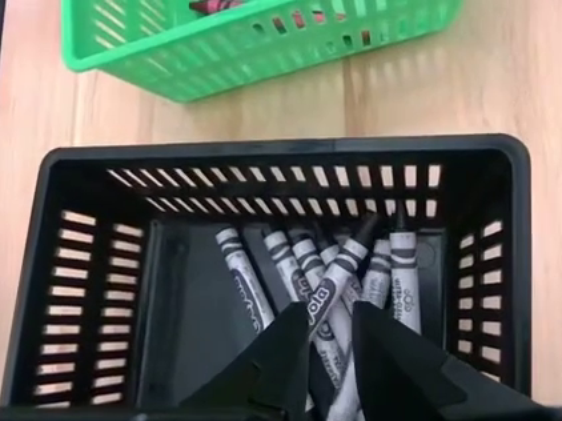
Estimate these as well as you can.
### Up or down, in the image from the gripper's camera, to point the fingers at the black basket @ (69, 320)?
[A] up
[B] down
B

### Calculate the end-effector-frame translation, excluding approach, that aligns the gripper with the grey crayon @ (325, 335).
[A] left by 0 cm and up by 3 cm
[B] left by 0 cm and down by 3 cm
B

### How far should I advance the hand so its fingertips are level with the grey crayon @ (325, 335)?
[A] 2 cm
[B] 6 cm
[C] 3 cm
[D] 1 cm
C

### How far to the side of the end effector does the black basket @ (69, 320) lie?
[A] left by 9 cm
[B] right by 9 cm
A

